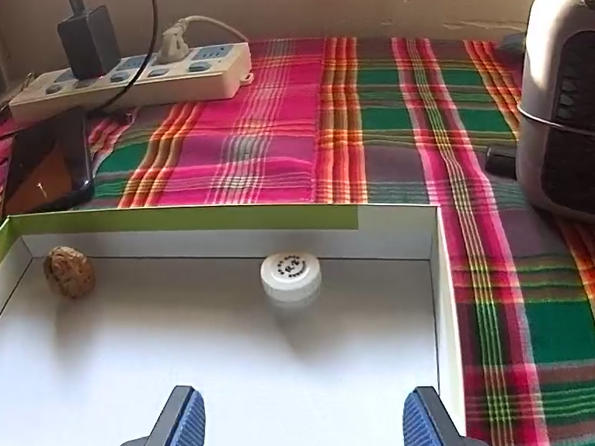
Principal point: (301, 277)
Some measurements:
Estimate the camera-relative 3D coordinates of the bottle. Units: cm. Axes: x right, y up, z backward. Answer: (-0.3, 0.0, -20.7)
